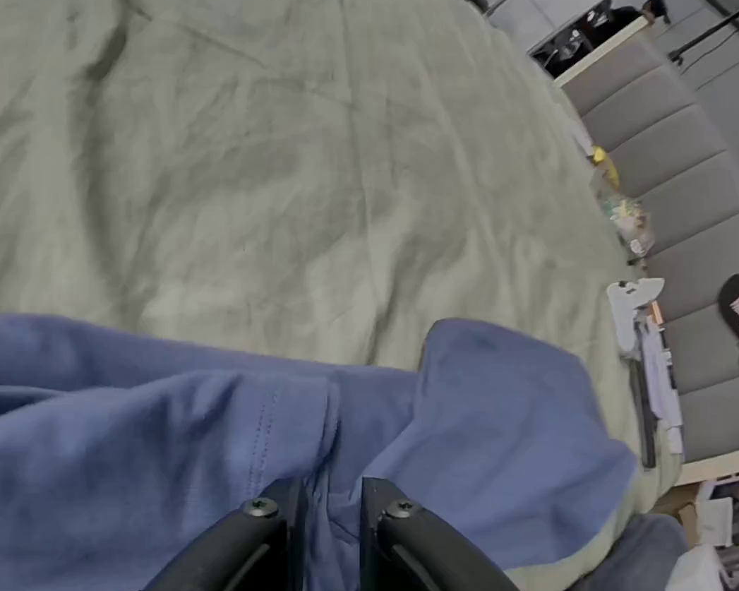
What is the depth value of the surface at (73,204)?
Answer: 12.9 centimetres
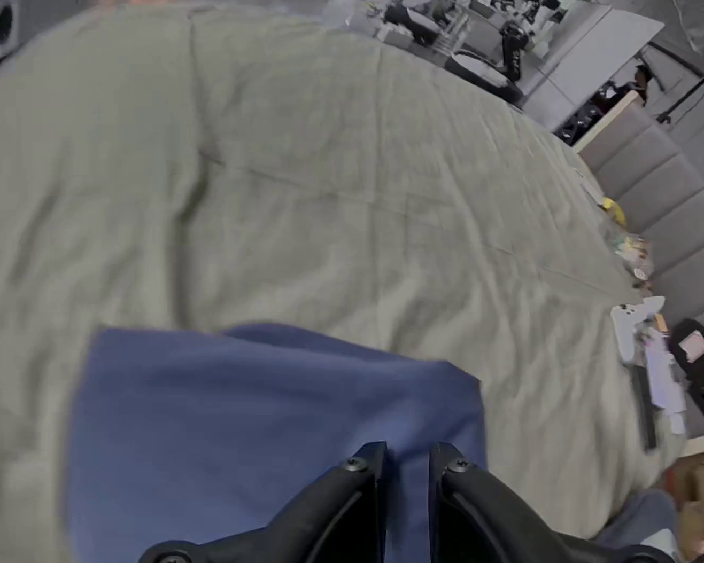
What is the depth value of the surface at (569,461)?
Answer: 22.5 centimetres
